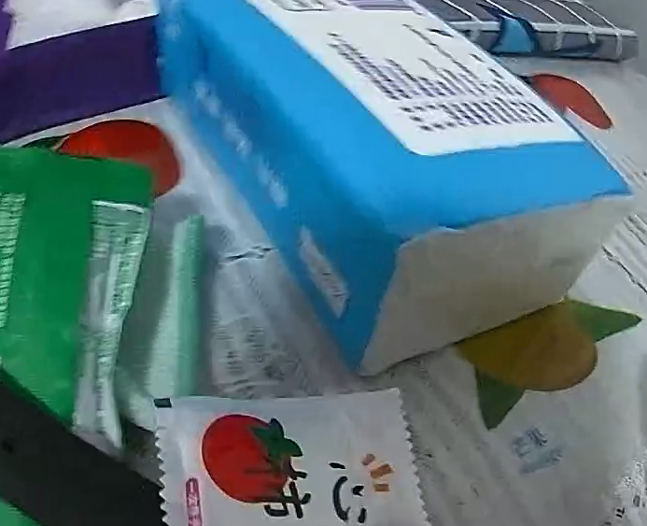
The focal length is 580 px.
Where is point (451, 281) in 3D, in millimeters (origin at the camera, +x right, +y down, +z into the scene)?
(29, 4, 131)

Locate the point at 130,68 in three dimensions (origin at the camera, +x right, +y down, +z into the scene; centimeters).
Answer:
(-7.4, -8.2, 21.5)

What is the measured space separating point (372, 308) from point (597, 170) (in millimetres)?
77

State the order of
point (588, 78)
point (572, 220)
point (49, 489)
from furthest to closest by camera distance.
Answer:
point (588, 78), point (572, 220), point (49, 489)

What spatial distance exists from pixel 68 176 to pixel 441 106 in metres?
0.097

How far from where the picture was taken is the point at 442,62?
6.44 inches

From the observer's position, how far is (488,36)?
30.5 cm

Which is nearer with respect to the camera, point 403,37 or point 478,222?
point 478,222

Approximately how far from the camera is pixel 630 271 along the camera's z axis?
20.8 centimetres

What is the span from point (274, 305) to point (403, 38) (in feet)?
0.304

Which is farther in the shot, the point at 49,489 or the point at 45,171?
the point at 45,171

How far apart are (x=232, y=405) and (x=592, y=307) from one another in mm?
134

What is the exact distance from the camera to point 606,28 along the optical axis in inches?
14.17

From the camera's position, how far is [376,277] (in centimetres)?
12.2

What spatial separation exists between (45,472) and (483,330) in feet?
0.411

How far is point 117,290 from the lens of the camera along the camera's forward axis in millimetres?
132

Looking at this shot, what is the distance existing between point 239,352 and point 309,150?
0.188 feet

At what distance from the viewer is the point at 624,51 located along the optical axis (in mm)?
380

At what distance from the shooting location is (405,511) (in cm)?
12.1

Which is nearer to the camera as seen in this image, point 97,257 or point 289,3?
point 97,257

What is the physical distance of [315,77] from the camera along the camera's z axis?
5.65 inches

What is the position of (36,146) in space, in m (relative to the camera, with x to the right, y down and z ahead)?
(-0.107, -0.050, 0.200)

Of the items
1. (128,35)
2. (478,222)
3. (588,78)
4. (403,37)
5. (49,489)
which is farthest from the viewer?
(588,78)
